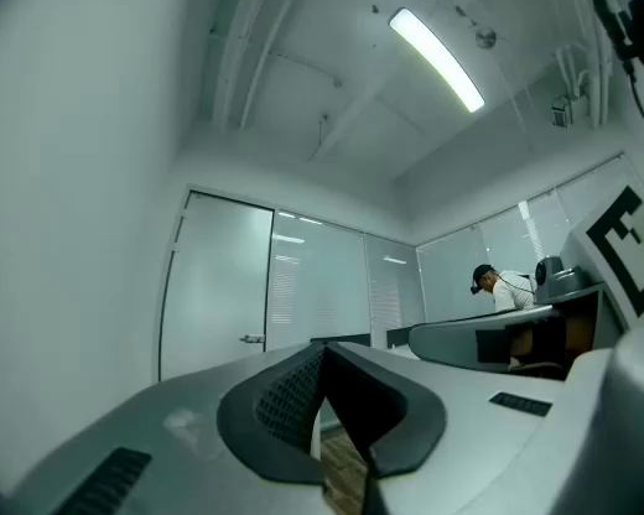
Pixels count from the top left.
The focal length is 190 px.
- Point to the door.
= column 214, row 301
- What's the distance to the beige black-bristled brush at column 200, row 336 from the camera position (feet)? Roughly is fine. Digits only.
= no beige black-bristled brush visible
- What's the distance from my viewpoint to the surface at column 234, row 172 (feet)? Roughly is fine. Digits only.
= 6
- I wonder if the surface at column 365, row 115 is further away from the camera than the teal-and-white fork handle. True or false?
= no teal-and-white fork handle in view
- Depth of the small handle from the viewer (feet)? Roughly is fine. Digits only.
= 5
